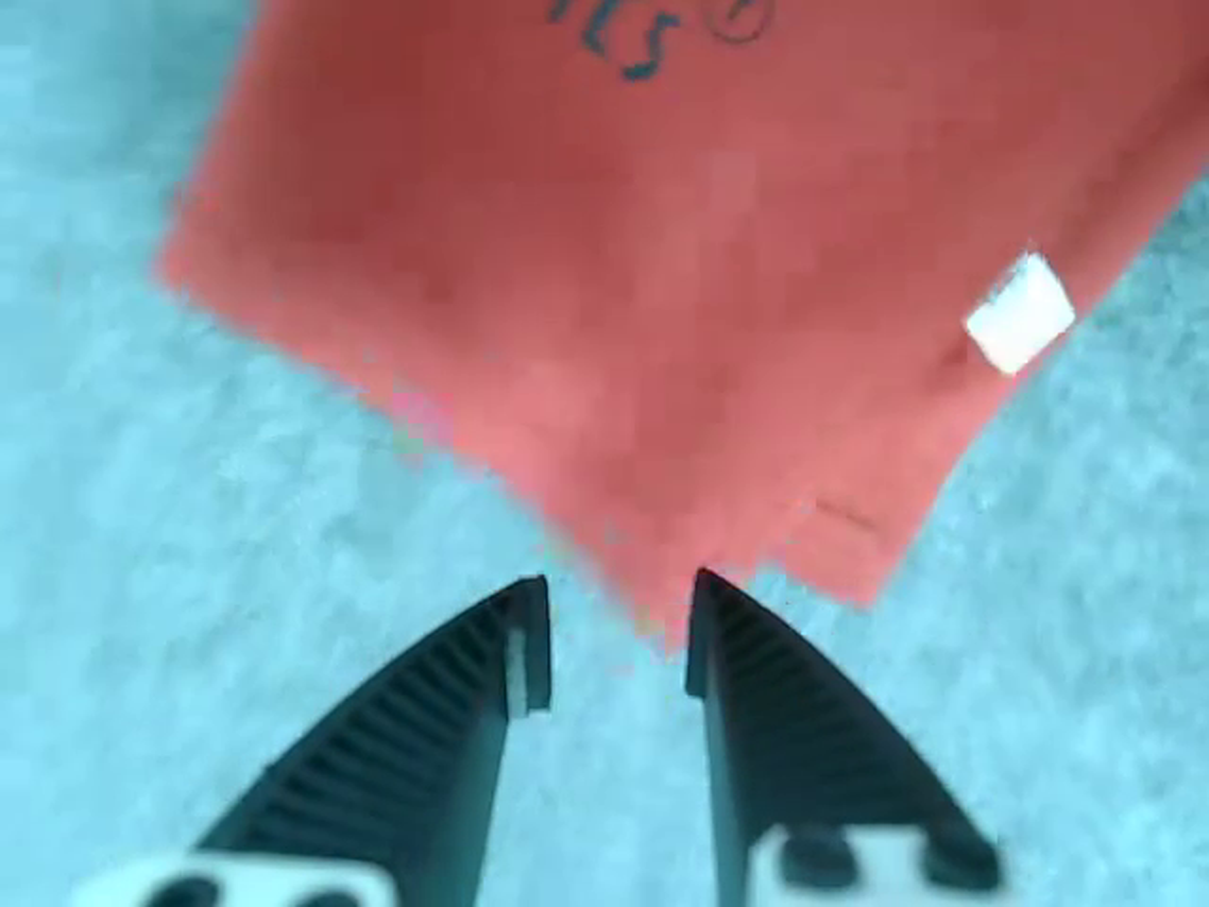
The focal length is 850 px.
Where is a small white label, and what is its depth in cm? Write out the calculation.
Pixel: (1021, 314)
Opposite edges: (994, 287), (1049, 342)
Size in pixels = √((1049 - 994)² + (342 - 287)²) = 78 px
Actual size ≈ 1.6 cm
Distance = focal length · actual size / size in pixels = 850 · 1.6 / 78 = 17.4 cm
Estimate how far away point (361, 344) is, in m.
0.176
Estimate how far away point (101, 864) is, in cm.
24.4
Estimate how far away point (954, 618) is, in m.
0.199
